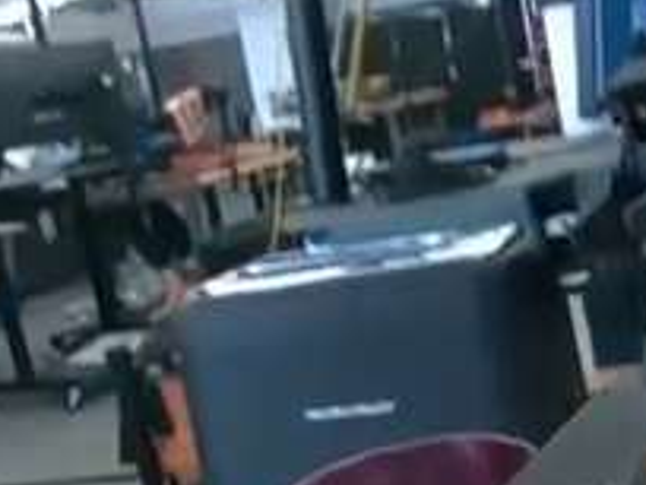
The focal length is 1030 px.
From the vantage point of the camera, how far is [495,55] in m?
4.944

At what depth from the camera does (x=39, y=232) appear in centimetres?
491.9

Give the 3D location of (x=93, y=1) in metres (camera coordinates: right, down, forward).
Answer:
(-1.036, -1.145, 5.315)

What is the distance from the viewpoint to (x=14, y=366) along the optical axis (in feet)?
15.474

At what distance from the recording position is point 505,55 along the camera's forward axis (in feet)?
16.287

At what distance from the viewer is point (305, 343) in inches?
25.32

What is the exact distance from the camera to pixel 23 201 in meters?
4.612

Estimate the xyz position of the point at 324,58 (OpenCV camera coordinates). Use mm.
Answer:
(8, -226, 1306)

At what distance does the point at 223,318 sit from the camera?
66.4 centimetres

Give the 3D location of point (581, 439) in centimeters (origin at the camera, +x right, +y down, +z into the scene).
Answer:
(2.2, 1.7, 8.6)

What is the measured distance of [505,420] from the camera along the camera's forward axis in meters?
0.605

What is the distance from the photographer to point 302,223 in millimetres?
1283
